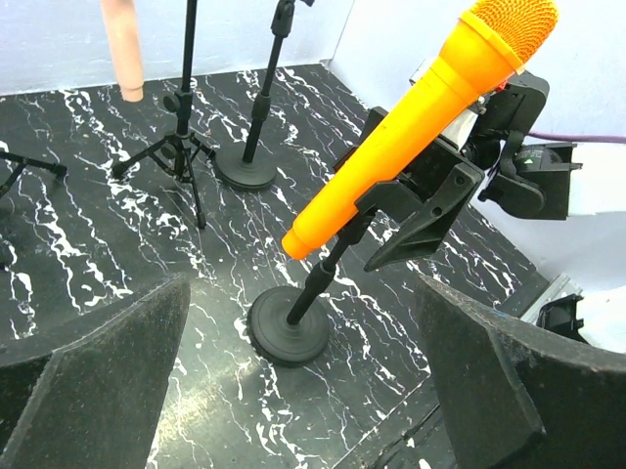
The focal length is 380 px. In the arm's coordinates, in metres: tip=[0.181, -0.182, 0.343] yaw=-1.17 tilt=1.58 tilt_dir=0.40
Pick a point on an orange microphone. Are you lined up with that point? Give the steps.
Orange microphone: at (499, 34)
Spot straight below the gripper: (198, 453)
Error right in the image: about 0.088 m
Error up in the image: about 0.134 m
Image right, in the arm's axes = (cos(yaw), sin(yaw)) = (cos(-1.17), sin(-1.17)) = (0.390, -0.921)
Image up, in the arm's axes = (-sin(yaw), cos(yaw)) = (0.921, 0.390)
Move = error right * image right + error up * image up = 0.088 * (0.390, -0.921) + 0.134 * (0.921, 0.390) = (0.158, -0.029) m
New position = tip + move = (0.181, -0.182) + (0.158, -0.029) = (0.339, -0.211) m
Distance to move = sqrt(0.158^2 + (-0.029)^2) = 0.161 m
Lined up (within 0.02 m)? 0.161 >= 0.02, so no
